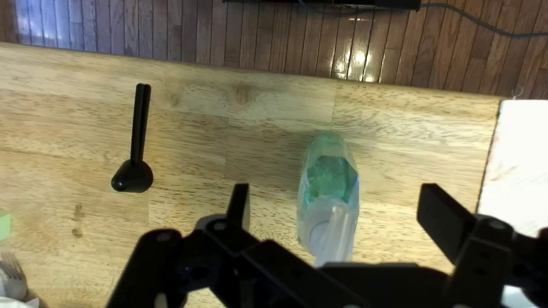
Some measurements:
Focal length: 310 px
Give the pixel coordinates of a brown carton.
not in frame
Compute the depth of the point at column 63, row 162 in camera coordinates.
340 millimeters
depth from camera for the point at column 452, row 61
1097 millimeters
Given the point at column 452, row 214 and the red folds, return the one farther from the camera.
no red folds in this image
